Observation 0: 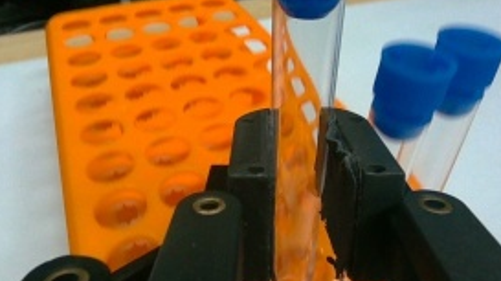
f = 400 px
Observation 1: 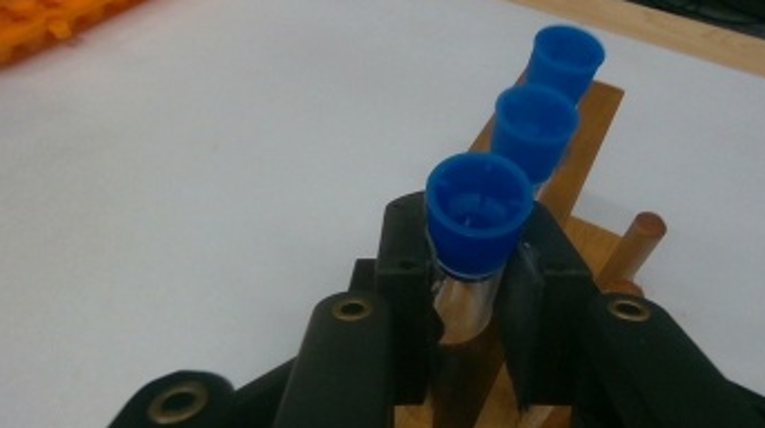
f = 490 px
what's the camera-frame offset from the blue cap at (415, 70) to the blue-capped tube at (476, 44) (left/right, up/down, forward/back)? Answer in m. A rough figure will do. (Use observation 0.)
Right 0.02m, then up 0.01m, then forward 0.01m
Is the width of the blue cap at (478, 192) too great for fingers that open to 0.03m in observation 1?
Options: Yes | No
No
